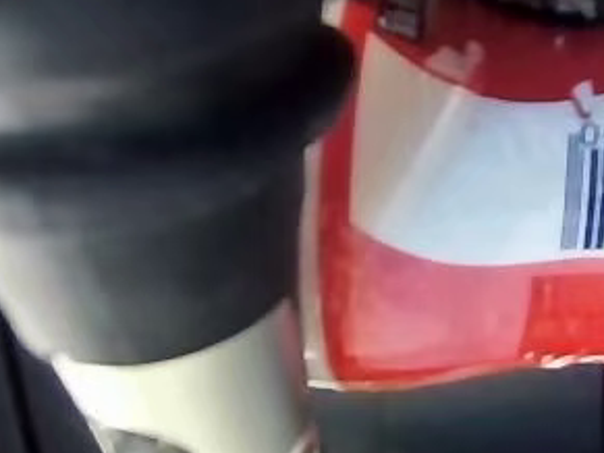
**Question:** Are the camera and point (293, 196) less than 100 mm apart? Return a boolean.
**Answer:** True

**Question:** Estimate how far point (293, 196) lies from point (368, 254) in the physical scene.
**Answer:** 20 mm.

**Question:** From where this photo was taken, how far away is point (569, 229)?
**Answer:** 78 mm.

